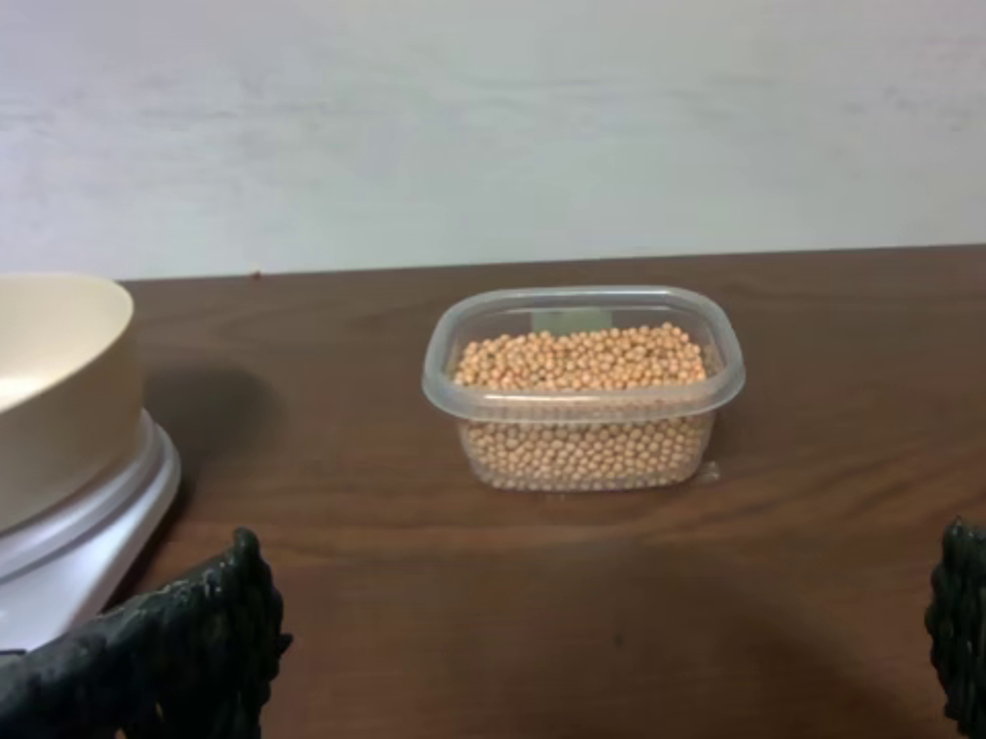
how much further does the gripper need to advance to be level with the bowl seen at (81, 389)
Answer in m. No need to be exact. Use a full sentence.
Depth-wise, along the approach, the bowl seen at (81, 389) lies in front of the fingers by 0.17 m.
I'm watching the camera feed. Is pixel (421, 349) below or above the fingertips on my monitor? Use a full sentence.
Pixel (421, 349) appears above the fingertips in the photo.
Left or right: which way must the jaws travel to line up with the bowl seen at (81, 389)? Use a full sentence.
To bring the tool in line with the bowl seen at (81, 389), nudge it left.
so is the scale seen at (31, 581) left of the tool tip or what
yes
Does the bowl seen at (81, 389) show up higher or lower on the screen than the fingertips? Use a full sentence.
In the photo, the bowl seen at (81, 389) appears higher than the fingertips.
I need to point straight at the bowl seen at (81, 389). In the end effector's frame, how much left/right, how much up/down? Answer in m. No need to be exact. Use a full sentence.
Aligning the claw with the bowl seen at (81, 389) in the gripper's own frame takes 0.21 m left and 0.05 m down.
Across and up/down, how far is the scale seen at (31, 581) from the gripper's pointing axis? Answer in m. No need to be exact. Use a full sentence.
Aligning the claw with the scale seen at (31, 581) in the gripper's own frame takes 0.24 m left and 0.13 m down.
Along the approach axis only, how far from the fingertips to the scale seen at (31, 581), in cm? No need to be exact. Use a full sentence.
Only counting the approach direction, the scale seen at (31, 581) is forward of the fingertip plane by 14 cm.
